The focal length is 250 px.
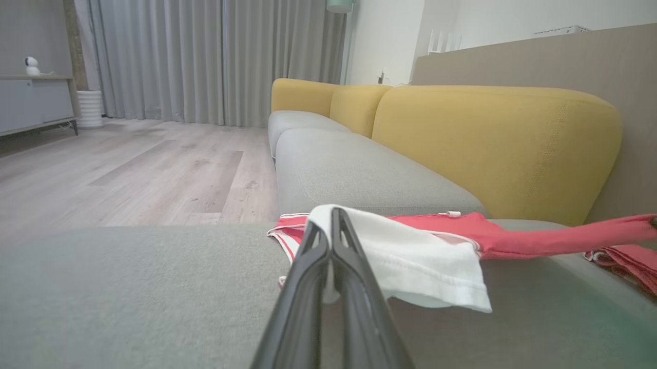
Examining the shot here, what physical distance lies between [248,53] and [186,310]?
3.560 m

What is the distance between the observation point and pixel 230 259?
1.003ft

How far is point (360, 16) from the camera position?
2739 mm

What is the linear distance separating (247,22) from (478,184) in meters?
3.342

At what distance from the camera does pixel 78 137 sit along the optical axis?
2066 mm

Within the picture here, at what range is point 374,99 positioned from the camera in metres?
1.632

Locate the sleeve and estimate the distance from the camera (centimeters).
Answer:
(411, 256), 12.1 centimeters

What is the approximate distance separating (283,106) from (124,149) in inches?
57.63

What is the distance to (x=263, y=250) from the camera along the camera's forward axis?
32.8 cm

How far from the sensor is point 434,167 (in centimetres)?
101.9

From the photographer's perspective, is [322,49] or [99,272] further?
[322,49]

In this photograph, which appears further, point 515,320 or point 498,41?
point 498,41

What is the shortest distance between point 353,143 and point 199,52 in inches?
114.55

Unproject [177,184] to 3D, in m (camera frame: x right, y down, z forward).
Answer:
(-0.848, -0.061, 1.399)

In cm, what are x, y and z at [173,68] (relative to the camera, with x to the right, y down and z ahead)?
(-190.3, -155.8, 300.7)

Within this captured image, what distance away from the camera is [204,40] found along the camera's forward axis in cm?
296.4

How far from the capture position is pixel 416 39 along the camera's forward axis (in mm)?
1691

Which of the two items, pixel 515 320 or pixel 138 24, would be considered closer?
pixel 515 320
